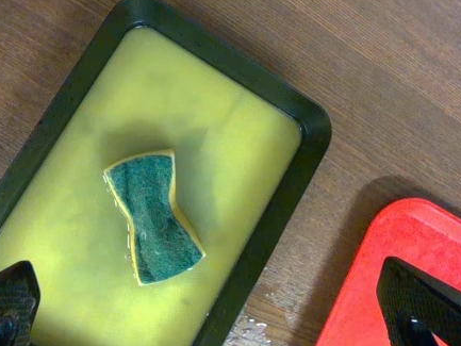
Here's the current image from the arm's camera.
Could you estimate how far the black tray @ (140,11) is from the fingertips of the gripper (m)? 0.227 m
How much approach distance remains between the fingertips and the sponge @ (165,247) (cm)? 12.3 cm
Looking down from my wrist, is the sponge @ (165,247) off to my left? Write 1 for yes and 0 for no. 1
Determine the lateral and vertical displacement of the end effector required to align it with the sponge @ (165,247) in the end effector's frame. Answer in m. left 0.032 m and down 0.096 m
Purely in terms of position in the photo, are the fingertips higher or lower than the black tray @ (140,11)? lower
